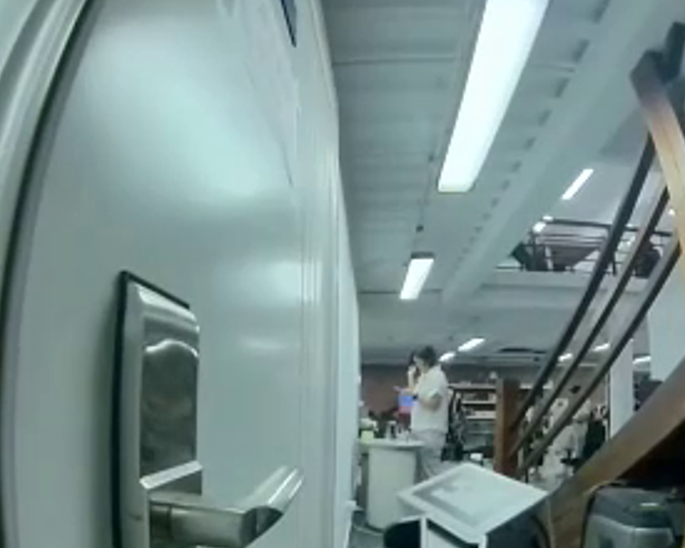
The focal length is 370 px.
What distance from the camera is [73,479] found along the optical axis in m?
0.111

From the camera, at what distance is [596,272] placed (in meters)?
1.710

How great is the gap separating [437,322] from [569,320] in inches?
99.82

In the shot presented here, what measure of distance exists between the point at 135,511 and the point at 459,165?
6.451 feet

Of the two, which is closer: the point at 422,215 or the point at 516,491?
the point at 516,491

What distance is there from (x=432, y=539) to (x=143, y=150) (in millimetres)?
252

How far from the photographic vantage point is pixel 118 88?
17.4cm

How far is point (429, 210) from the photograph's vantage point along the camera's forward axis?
2.968 meters

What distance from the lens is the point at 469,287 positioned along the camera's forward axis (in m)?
4.042

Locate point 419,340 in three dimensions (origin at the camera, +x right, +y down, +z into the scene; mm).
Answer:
(926, 757, 4426)

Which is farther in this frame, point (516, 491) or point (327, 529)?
point (327, 529)

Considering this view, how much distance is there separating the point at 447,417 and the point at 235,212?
3284 mm

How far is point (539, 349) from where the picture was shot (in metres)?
4.577

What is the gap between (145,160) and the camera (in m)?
0.198

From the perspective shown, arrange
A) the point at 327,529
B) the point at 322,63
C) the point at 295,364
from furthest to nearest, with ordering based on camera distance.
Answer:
the point at 322,63
the point at 327,529
the point at 295,364

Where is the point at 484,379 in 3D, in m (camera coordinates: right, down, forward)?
(1.802, 1.250, 4.481)

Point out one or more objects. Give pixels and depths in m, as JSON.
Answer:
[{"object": "lock plate", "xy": [155, 419], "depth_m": 0.162}]

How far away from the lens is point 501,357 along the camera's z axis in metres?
4.589
